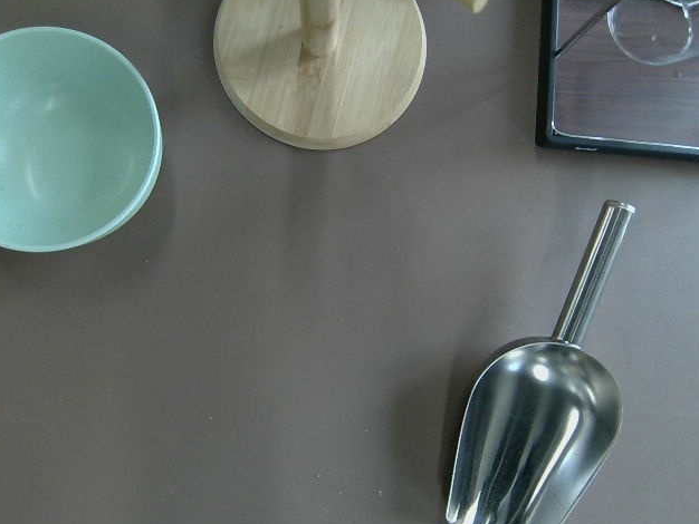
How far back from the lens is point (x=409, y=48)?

~14.4 inches

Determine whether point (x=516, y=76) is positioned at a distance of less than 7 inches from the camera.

no

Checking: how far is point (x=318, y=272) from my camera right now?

~14.3 inches

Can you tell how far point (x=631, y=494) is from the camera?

~14.4 inches

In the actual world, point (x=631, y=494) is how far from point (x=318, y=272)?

~10.7 inches

